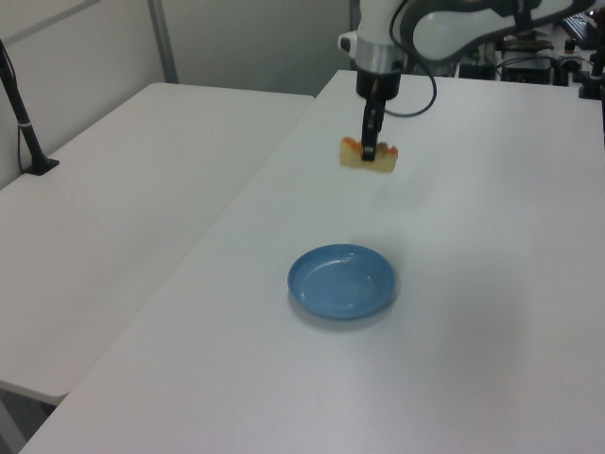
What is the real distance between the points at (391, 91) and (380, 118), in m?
0.058
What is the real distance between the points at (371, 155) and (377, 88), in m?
0.141
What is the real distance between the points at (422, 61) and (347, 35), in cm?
19.3
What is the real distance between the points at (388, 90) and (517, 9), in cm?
25.3
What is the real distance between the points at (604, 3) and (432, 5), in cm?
22.7
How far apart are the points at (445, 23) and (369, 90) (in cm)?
21.0
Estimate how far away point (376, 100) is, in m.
0.974
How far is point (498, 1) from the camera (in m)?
0.760
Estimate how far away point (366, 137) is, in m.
1.001
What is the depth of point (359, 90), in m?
0.982
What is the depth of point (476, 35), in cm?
78.7
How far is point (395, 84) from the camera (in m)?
0.966
